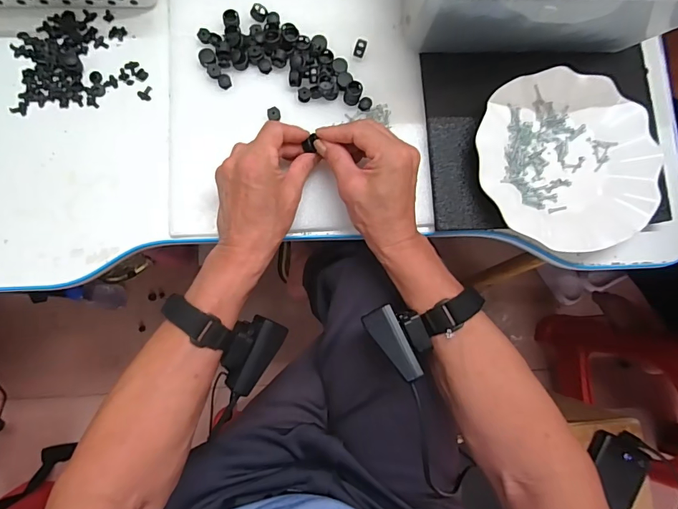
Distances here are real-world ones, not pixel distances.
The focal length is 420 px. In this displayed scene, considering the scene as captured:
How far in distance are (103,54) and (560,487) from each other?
1.882 feet

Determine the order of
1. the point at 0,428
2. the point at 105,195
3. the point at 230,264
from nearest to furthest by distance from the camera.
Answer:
1. the point at 230,264
2. the point at 105,195
3. the point at 0,428

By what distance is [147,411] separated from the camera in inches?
12.63

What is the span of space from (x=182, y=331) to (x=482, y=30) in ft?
1.21

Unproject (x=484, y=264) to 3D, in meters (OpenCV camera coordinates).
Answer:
(0.358, 0.025, 1.070)

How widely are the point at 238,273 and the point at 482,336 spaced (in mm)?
215

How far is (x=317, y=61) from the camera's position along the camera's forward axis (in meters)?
0.44

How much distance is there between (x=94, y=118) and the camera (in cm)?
42.2

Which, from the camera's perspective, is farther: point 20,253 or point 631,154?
point 631,154

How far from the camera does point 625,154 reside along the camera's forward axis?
17.77 inches

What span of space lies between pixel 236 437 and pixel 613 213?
45.2cm

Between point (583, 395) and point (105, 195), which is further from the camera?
point (583, 395)

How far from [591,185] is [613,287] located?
2.593 feet

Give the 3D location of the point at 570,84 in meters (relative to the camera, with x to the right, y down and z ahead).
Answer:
(0.235, -0.173, 0.445)

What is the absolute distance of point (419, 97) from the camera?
18.07 inches

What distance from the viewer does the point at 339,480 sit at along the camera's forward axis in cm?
44.8

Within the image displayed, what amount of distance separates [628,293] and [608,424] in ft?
1.73

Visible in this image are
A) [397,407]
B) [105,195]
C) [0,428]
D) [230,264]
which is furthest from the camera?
[0,428]

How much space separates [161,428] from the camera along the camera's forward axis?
319mm

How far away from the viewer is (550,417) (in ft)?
1.13

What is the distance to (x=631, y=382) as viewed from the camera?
1181mm

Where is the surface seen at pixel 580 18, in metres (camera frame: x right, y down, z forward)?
(0.248, -0.244, 0.450)

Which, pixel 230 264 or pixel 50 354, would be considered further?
pixel 50 354
